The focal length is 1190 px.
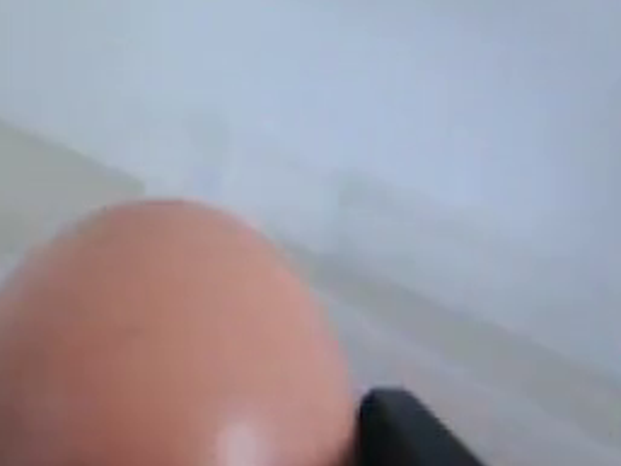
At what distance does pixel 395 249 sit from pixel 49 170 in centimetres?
20.9

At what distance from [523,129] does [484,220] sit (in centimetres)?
5.1

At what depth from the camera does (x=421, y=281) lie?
1.926 ft

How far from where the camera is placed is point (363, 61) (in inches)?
21.58

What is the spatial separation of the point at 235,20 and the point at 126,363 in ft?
1.604

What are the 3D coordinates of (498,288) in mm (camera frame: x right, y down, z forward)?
(85, 25, 566)

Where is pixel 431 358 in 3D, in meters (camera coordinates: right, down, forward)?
(0.053, 0.056, 0.550)

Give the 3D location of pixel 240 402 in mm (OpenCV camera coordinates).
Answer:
(-6, 14, 101)

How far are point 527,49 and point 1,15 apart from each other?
309 millimetres

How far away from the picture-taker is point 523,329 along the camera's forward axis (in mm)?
570

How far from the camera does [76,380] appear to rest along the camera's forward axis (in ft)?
0.324

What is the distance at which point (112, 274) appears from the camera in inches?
4.16

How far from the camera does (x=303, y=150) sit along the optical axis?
589mm

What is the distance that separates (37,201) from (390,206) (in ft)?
0.639

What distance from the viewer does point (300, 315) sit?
11.3cm

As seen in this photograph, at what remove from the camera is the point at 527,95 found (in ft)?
1.689

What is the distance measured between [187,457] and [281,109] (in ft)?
1.615

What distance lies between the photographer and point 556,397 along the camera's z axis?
1.778 ft
